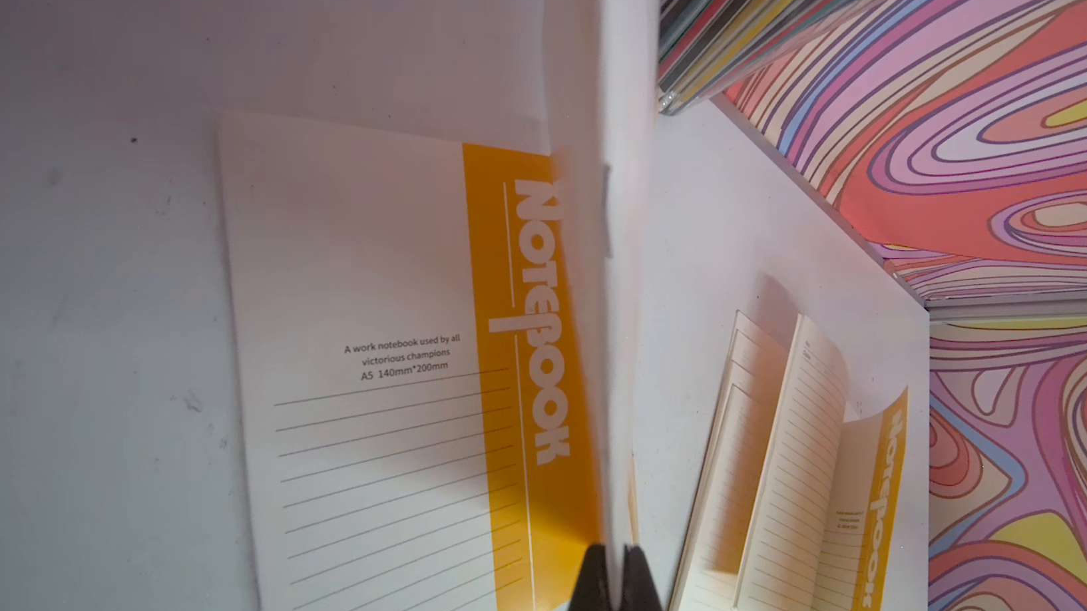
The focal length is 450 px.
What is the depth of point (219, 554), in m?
0.144
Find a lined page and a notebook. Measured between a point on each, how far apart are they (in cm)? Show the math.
Lined page: at (790, 507), depth ≈ 32.3 cm
Notebook: at (781, 571), depth ≈ 31.2 cm
Difference in the image plane ≈ 3.9 cm
Depth difference = 32.3 − 31.2 = 1.1 cm
Straight-line distance = √(difference in the image plane² + depth difference²) = √(3.9² + 1.1²) = 4.1 cm
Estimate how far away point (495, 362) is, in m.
0.211
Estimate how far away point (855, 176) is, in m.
0.484
